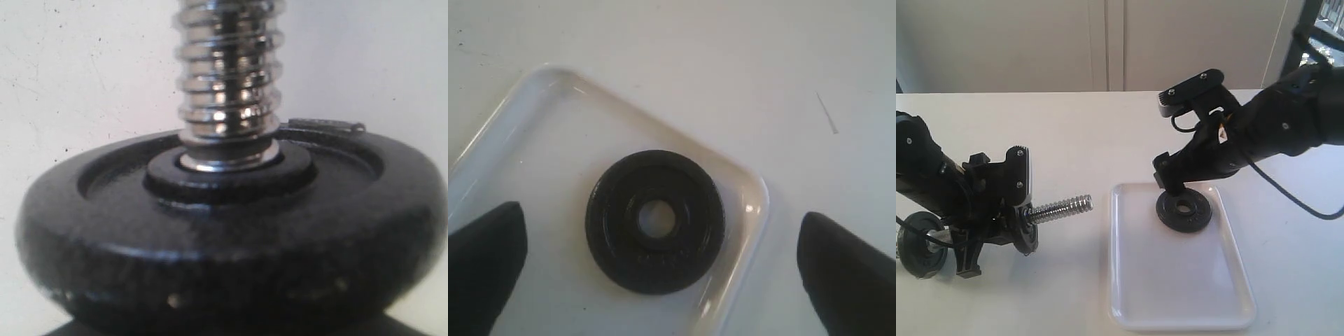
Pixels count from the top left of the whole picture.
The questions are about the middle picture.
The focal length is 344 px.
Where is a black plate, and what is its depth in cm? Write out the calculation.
Position in the image: (654, 220)
Opposite edges: (654, 150), (654, 293)
Size in the image = 293 - 150 = 143 px
Real size: about 9.3 cm
Distance = focal length * real size / size in the image = 344 * 9.3 / 143 = 22.4 cm
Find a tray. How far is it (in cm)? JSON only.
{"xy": [554, 140], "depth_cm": 24.9}
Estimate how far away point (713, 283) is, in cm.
23.2
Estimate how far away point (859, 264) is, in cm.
8.5
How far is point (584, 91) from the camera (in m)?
0.263
